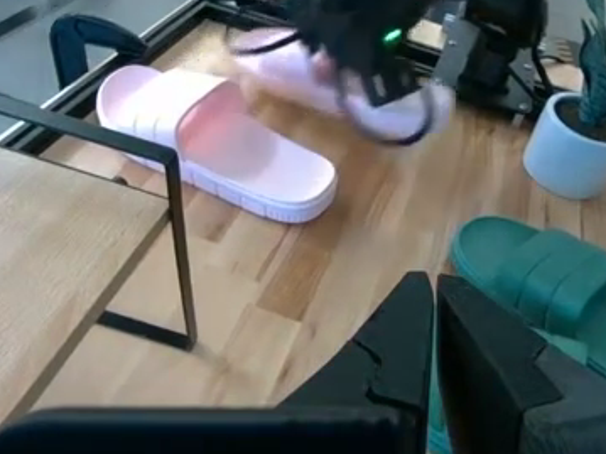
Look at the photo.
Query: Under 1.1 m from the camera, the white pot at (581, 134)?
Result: Yes
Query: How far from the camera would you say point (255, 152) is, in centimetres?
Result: 51.7
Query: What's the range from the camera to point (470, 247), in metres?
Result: 0.461
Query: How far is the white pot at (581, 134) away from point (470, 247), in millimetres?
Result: 200
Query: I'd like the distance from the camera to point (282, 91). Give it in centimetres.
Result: 61.4
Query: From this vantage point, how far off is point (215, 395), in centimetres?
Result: 38.5
